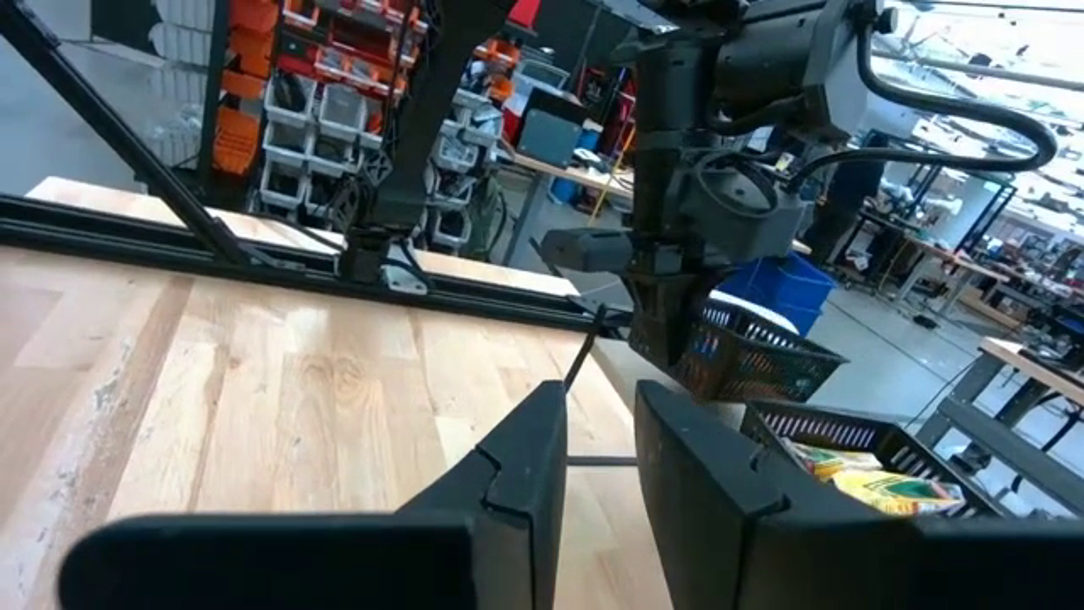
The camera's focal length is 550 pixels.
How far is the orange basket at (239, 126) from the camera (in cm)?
234.4
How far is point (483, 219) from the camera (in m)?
2.727
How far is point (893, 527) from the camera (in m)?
0.038
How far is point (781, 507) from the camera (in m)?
0.060
